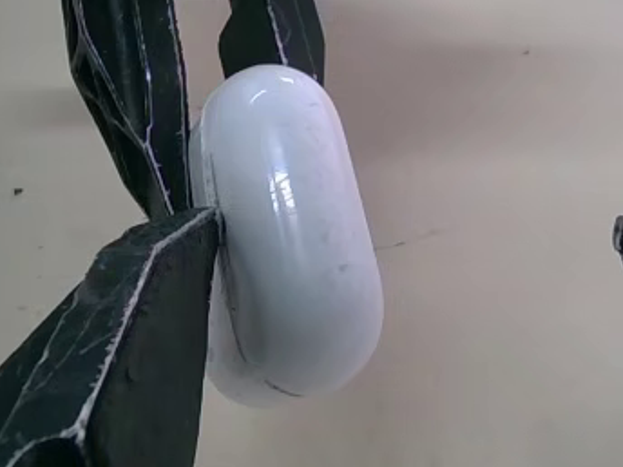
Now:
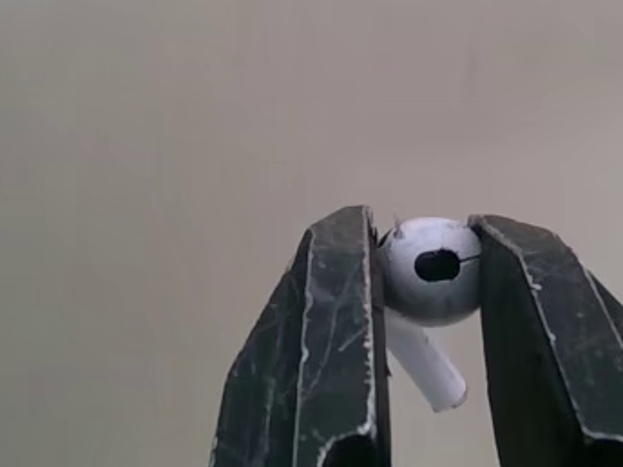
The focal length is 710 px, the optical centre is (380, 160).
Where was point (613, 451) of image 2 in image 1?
on the gripper
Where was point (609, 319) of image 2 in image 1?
on the gripper
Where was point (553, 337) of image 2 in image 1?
on the gripper
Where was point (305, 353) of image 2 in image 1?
on the gripper
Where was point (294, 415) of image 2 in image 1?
on the gripper
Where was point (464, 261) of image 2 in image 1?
moved
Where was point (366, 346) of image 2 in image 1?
on the gripper
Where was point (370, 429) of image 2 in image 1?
on the gripper
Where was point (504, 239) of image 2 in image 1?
on the gripper
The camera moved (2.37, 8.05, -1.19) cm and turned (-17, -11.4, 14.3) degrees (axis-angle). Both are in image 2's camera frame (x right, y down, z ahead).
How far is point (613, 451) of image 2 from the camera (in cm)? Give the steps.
In image 1: it moves with the camera, so can't triangulate
Estimated depth ~ 5.9 cm
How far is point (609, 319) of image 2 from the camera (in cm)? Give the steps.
In image 1: it moves with the camera, so can't triangulate
Estimated depth ~ 7.1 cm
